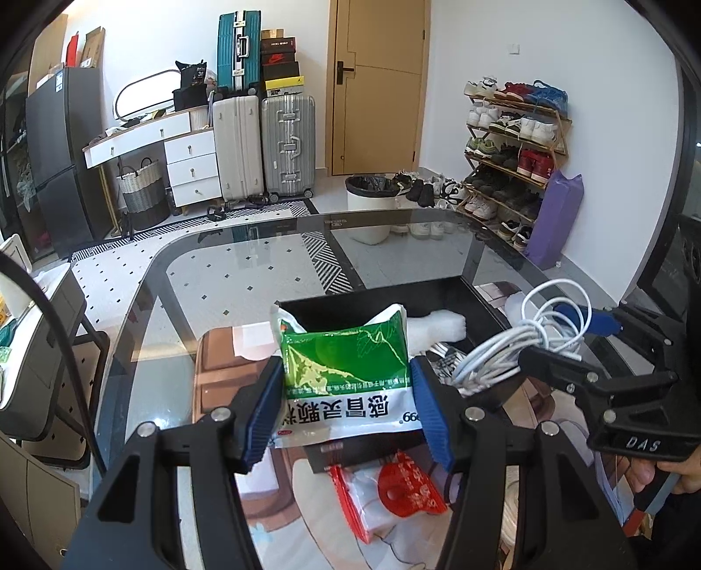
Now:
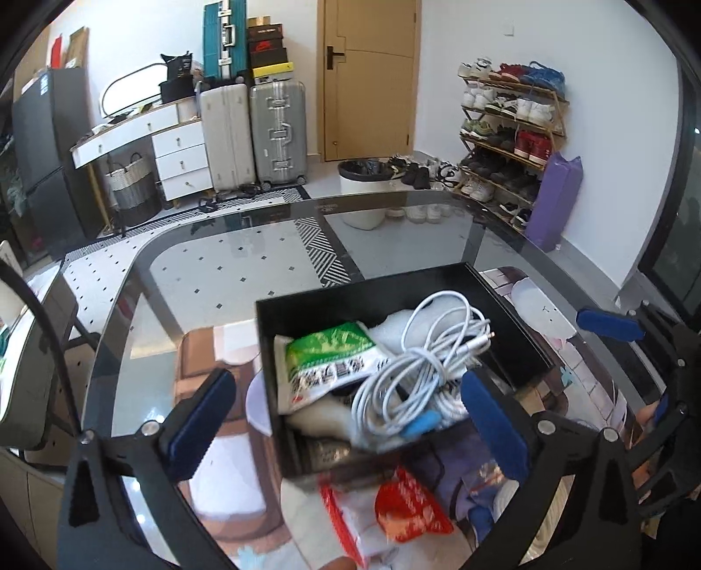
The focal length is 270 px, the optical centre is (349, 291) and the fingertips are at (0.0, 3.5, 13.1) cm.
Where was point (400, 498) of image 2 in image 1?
[400, 477]
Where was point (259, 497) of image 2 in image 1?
[273, 477]
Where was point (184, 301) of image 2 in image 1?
[192, 306]
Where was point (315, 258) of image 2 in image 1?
[320, 270]
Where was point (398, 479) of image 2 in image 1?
[397, 461]
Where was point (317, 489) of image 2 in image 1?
[327, 468]
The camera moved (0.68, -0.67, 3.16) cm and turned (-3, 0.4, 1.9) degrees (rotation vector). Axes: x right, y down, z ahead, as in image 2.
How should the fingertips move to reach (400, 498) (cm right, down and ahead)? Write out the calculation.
Same point in image 1: (400, 477)
Lens distortion: too large to triangulate
Depth by eye: about 12.4 cm
Right of the camera: about 3.1 cm
Down from the camera: about 12.4 cm
Offset = (right, down, depth) - fingertips = (3.1, 12.4, 12.4) - (0.0, 3.5, 13.1) = (3.1, 8.9, -0.7) cm
Between the fingers? no
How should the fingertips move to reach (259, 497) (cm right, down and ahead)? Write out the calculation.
Same point in image 1: (273, 477)
Lens distortion: too large to triangulate
Depth by eye: about 13.7 cm
Right of the camera: about -6.2 cm
Down from the camera: about 14.1 cm
Offset = (right, down, depth) - fingertips = (-6.2, 14.1, 13.7) - (0.0, 3.5, 13.1) = (-6.2, 10.6, 0.6) cm
Between the fingers? no
